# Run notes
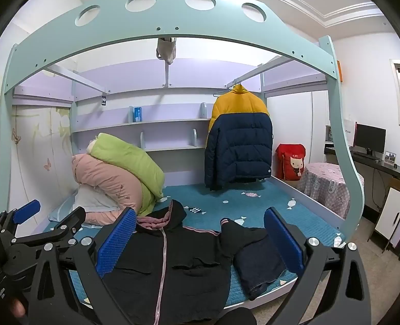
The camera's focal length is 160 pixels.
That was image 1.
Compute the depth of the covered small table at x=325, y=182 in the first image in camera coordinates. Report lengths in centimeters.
82.7
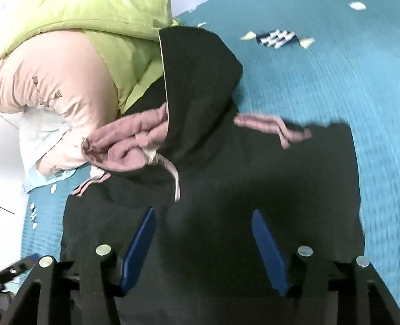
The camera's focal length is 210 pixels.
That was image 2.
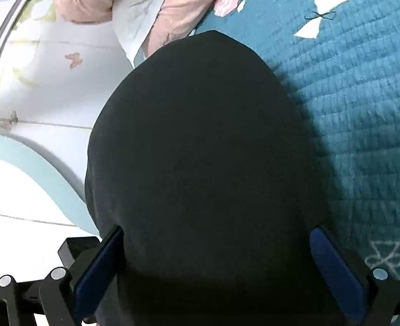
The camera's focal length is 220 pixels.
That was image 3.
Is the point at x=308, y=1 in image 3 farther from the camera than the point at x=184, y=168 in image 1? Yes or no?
No.
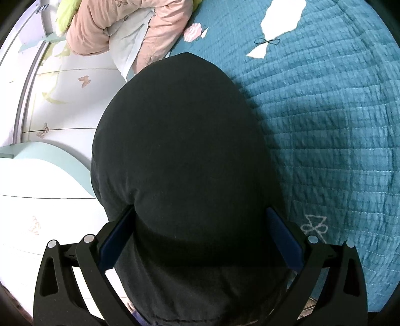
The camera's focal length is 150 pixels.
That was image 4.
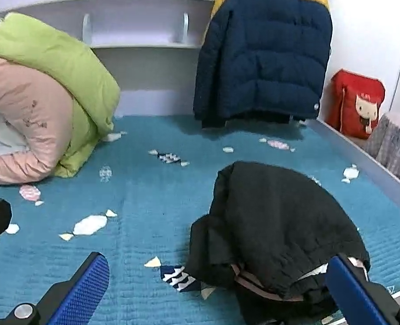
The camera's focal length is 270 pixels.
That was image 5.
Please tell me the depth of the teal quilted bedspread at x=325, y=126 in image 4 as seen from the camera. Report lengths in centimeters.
10.6
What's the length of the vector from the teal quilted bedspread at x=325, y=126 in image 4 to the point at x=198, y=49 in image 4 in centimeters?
31.0
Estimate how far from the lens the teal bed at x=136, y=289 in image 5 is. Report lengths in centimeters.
50.6
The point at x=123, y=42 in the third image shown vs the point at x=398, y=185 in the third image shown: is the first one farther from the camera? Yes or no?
Yes.
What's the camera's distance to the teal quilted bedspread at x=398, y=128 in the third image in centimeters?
10.6
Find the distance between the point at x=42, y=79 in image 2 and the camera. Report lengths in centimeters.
37.1
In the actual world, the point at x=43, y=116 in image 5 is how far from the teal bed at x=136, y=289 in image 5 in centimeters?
57.8
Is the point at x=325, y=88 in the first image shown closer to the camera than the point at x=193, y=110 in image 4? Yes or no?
No.
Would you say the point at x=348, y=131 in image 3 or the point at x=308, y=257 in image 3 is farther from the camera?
point at x=348, y=131 in image 3
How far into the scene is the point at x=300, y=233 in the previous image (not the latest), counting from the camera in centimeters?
7.0
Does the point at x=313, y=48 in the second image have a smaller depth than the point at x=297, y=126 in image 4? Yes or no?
No.
